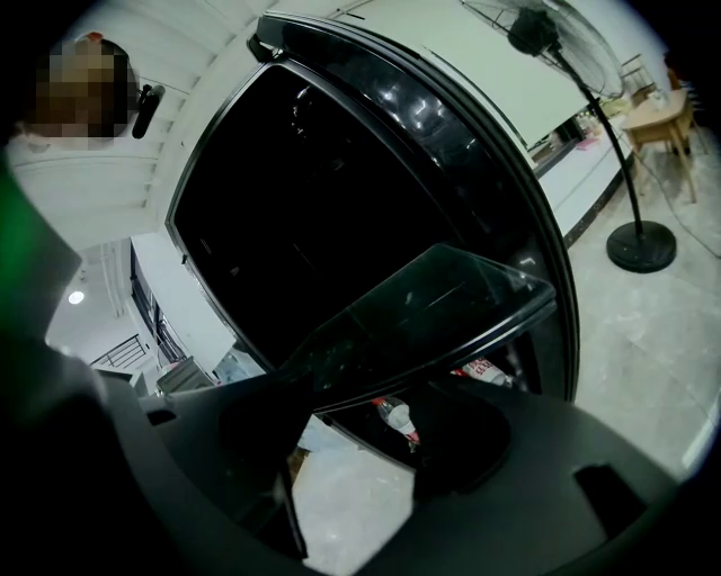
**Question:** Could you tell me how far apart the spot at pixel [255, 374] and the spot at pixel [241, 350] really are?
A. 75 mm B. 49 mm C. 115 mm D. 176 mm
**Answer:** C

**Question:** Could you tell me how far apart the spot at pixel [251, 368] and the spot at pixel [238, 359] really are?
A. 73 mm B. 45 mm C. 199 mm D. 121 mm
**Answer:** A

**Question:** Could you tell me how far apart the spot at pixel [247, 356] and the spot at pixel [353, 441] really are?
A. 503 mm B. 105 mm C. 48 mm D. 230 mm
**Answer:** A

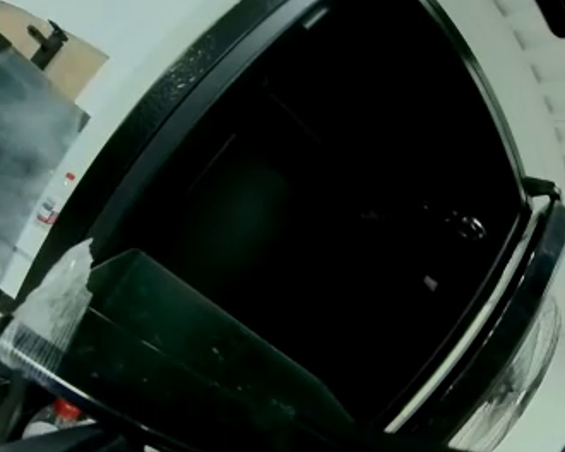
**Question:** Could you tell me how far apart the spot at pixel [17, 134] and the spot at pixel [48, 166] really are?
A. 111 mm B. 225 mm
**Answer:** B

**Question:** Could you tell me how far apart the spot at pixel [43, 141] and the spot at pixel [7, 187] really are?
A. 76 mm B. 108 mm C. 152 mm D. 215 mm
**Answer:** C

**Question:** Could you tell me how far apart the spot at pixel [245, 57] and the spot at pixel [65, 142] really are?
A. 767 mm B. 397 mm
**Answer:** A

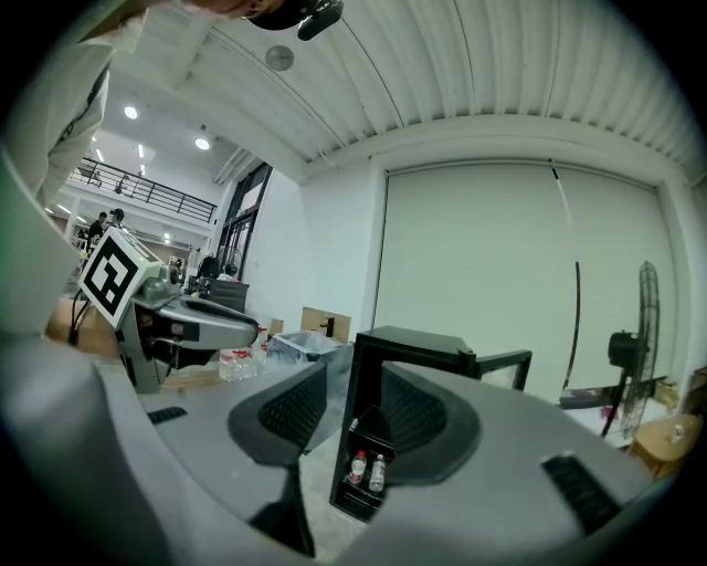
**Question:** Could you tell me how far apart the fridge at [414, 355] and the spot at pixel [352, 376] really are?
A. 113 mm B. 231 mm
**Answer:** B

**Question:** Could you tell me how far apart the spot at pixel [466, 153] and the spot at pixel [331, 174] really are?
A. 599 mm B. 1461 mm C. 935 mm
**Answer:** B

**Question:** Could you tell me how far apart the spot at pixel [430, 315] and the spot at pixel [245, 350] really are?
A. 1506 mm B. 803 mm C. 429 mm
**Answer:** A

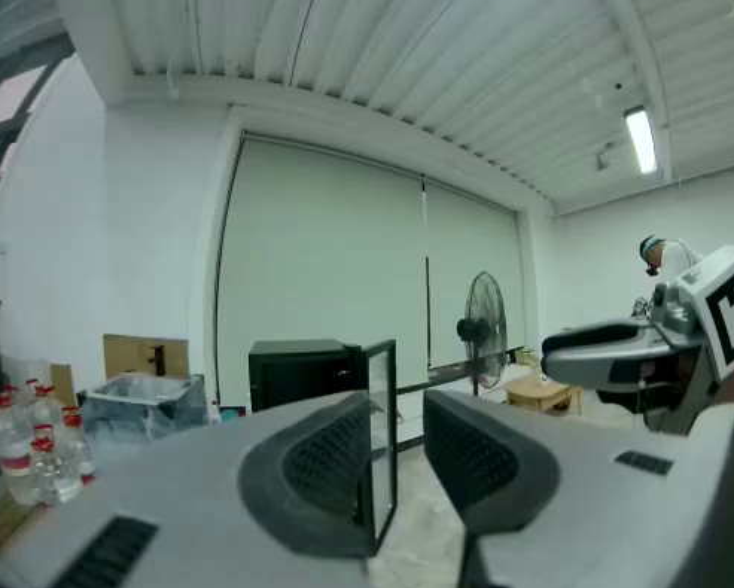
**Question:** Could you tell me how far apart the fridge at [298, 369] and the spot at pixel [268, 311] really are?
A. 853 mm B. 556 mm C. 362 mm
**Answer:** A

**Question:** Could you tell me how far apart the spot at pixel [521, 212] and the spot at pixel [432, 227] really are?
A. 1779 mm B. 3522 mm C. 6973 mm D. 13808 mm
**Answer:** A

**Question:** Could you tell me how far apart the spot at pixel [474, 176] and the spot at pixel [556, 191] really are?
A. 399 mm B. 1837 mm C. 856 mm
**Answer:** B

